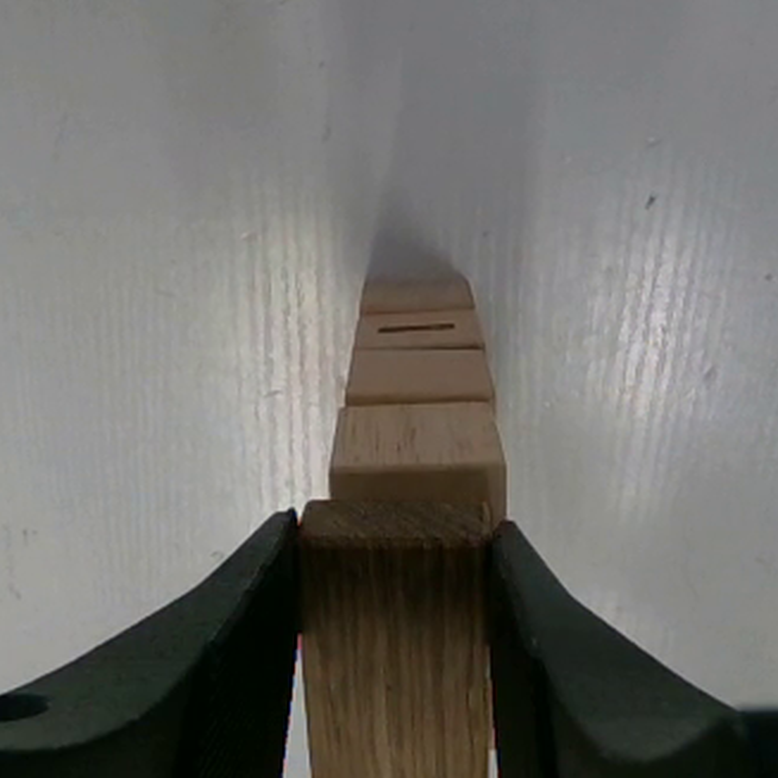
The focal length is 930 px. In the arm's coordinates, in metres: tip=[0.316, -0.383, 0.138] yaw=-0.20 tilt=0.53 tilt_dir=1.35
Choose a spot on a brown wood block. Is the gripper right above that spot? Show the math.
Brown wood block: pixel (379, 296)
Where the gripper would land: (394, 533)
Gap right in the image ≈ -0.008 m
Gap up in the image ≈ 0.014 m
Image right, in the arm's axes = (cos(yaw), sin(yaw)) = (cos(-0.20), sin(-0.20)) = (0.980, -0.199)
Image up, in the arm's axes = (-sin(yaw), cos(yaw)) = (0.199, 0.980)
Move = gap right × image right + gap up × image up = -0.008 × (0.980, -0.199) + 0.014 × (0.199, 0.980) = (-0.005, 0.015) m
Target = tip + move = (0.316, -0.383) + (-0.005, 0.015) = (0.311, -0.368) m
Distance to move = √((-0.005)² + 0.015²) = 0.016 m
Lined up (within 0.02 m)? 0.016 < 0.02, so yes
